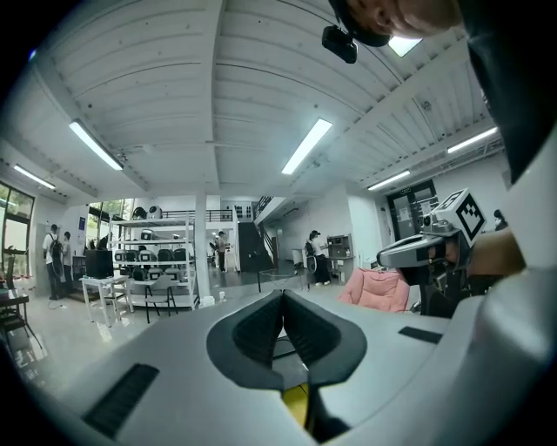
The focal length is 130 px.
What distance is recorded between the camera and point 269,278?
142.02 inches

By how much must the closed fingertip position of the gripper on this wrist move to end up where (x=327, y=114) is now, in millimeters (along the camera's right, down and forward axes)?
(651, -1595, 1368)

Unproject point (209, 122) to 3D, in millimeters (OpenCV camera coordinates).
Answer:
(-874, -1249, 1260)

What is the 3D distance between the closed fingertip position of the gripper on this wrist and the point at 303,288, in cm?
377.2

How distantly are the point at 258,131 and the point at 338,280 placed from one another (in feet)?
13.593

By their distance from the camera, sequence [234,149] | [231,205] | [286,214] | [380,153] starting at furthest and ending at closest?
[231,205] > [286,214] > [380,153] > [234,149]

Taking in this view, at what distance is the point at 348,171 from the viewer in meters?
3.041

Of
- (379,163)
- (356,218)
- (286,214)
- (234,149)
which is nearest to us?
(234,149)

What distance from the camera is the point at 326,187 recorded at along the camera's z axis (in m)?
3.987

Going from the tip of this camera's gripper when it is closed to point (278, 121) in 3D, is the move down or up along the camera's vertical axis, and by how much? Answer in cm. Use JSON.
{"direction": "up", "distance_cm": 151.4}

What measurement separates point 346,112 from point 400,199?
14.028 ft

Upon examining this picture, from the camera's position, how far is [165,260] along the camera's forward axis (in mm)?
2160

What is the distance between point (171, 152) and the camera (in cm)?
176.1

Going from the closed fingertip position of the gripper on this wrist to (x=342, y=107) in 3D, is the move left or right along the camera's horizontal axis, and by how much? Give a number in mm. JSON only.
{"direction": "right", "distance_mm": 829}

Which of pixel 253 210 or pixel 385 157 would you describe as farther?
pixel 253 210

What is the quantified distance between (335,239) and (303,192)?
174.4 cm

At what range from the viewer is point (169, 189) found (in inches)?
105.50

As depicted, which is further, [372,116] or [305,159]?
[305,159]

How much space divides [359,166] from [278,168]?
1.985 m

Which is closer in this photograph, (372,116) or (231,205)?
(372,116)

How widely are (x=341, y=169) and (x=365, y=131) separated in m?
1.270

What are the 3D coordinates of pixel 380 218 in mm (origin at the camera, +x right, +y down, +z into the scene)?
(3414, -205, 3872)

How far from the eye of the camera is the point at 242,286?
3034mm

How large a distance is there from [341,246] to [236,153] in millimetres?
3506

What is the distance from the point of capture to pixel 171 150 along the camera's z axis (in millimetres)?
1721

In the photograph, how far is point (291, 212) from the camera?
18.151ft

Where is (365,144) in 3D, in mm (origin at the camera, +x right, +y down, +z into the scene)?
(1610, -1530, 2037)
